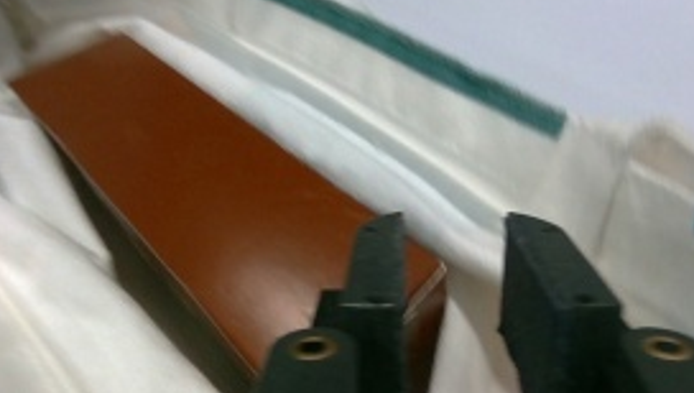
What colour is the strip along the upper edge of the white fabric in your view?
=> The strip is dark green, leaning towards teal.
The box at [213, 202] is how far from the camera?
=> 16.4 cm
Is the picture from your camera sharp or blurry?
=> Somewhat blurry
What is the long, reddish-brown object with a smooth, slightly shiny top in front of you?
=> A long rectangular box
